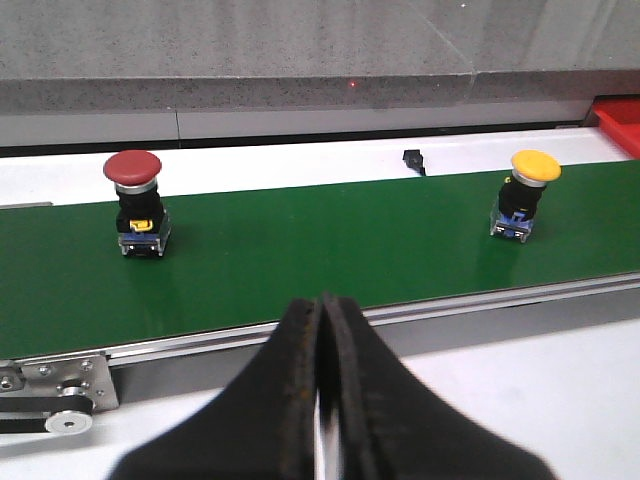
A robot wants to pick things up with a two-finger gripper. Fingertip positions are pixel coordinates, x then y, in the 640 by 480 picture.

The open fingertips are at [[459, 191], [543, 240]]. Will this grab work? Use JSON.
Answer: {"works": false, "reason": "misses"}

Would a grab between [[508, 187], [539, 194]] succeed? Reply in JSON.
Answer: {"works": false, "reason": "too_narrow"}

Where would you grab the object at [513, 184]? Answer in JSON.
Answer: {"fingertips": [[488, 179], [559, 204]]}

